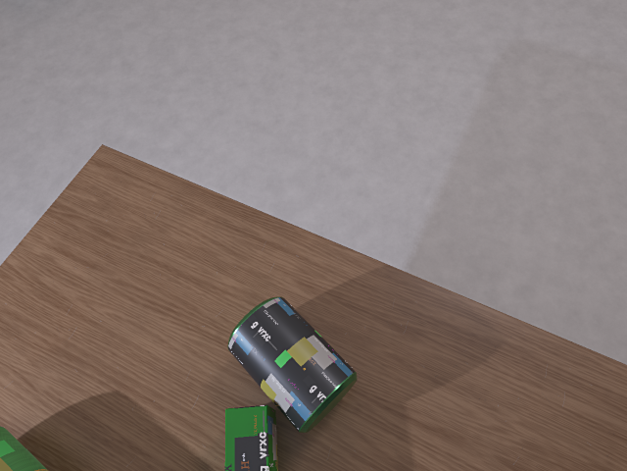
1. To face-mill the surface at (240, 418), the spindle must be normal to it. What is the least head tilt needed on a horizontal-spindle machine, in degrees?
about 90°
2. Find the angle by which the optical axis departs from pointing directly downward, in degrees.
about 26°
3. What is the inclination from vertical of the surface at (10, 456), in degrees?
about 25°
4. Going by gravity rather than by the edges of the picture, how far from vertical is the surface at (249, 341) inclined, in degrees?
about 61°
